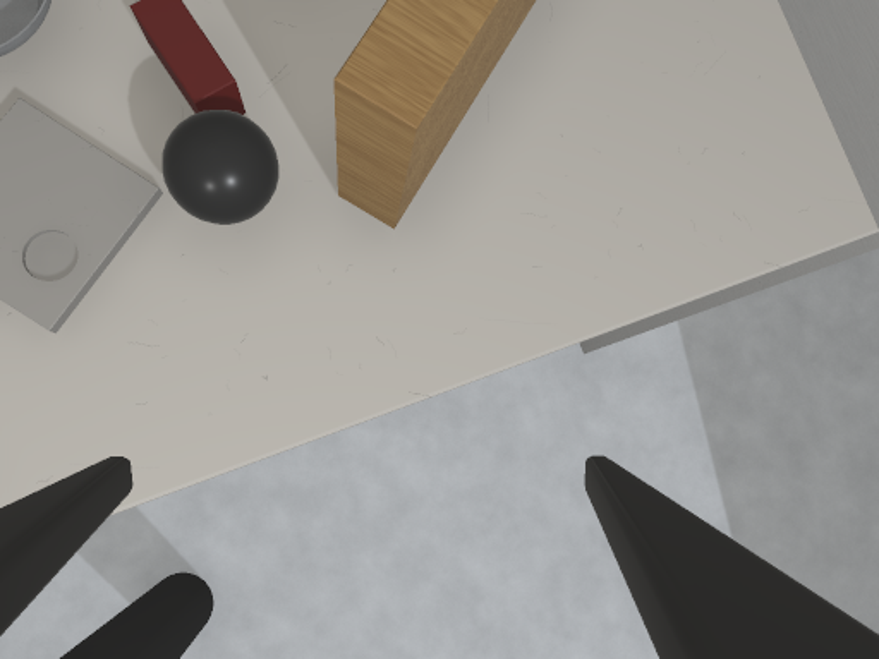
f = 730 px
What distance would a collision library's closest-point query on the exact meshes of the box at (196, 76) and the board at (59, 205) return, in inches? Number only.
1.6
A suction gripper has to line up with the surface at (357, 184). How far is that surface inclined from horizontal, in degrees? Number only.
90
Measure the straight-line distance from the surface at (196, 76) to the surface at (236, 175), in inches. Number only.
2.4
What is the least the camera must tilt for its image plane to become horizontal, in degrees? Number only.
11
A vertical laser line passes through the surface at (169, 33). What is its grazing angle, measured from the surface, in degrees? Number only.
90
